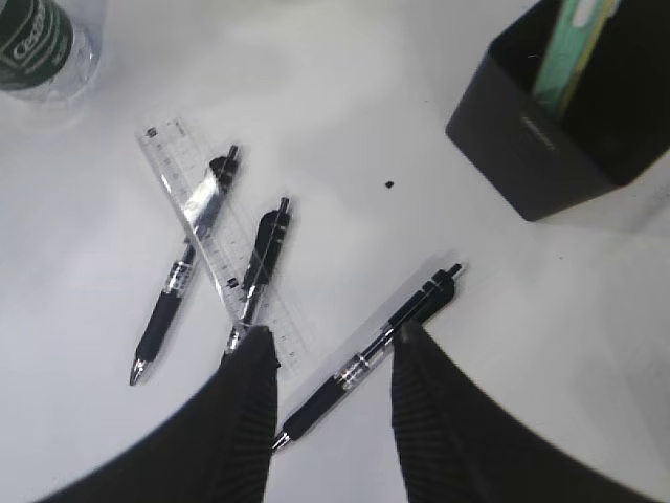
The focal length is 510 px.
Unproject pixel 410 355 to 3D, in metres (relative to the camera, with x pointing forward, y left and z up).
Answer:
(0.099, -0.014, -0.024)

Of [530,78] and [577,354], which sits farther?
[577,354]

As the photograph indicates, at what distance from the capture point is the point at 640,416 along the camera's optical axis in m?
0.277

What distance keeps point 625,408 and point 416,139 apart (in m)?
0.186

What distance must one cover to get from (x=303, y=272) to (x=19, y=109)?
0.203 meters

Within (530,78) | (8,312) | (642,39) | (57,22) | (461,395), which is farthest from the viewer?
(8,312)

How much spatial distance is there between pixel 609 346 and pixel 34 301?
0.326m

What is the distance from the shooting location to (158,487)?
0.062 m

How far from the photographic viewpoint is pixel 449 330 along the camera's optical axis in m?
0.287

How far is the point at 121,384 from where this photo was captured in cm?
29.1

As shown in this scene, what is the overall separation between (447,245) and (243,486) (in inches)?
9.04

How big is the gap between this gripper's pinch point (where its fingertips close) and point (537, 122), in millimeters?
136

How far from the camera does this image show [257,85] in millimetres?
312

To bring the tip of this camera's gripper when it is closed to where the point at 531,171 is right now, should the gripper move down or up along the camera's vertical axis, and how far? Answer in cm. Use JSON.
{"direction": "up", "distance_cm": 5.4}

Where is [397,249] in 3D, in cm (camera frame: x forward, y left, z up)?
(29.4, -3.4, -1.1)

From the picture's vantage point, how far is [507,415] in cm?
8.1

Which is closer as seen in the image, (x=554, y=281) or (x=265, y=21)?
(x=554, y=281)

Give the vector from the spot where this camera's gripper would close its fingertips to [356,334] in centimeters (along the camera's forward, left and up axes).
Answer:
(16.8, -1.2, -3.3)

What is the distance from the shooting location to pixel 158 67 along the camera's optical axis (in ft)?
1.040

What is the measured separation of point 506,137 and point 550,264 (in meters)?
0.090

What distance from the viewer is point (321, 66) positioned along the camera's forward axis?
0.312 meters

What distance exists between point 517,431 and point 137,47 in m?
0.320

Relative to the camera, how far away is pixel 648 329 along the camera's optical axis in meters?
0.283

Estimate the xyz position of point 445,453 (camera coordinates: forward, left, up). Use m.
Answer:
(0.074, -0.015, -0.032)

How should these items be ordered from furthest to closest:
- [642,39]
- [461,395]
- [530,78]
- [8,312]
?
[8,312] → [530,78] → [642,39] → [461,395]

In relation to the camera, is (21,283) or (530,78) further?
(21,283)

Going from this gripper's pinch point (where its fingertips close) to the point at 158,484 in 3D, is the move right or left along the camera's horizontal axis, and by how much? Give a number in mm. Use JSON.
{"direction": "left", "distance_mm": 20}
